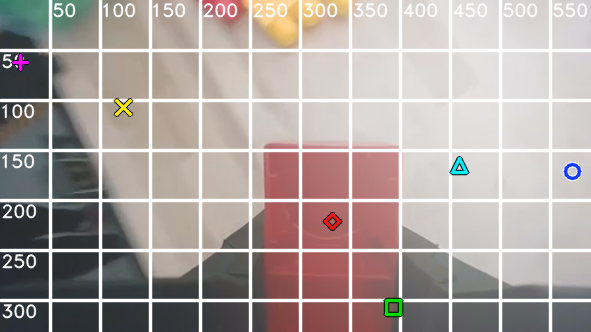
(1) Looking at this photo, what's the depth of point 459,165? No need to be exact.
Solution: 30 centimetres.
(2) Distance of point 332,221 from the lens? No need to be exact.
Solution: 7 centimetres.
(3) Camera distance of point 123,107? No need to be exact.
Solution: 36 centimetres.
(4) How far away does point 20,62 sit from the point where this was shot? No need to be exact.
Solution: 37 centimetres.
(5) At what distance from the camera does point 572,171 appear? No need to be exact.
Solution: 28 centimetres.
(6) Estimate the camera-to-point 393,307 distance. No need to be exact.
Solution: 8 centimetres.
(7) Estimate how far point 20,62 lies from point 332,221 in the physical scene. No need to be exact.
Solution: 49 centimetres.
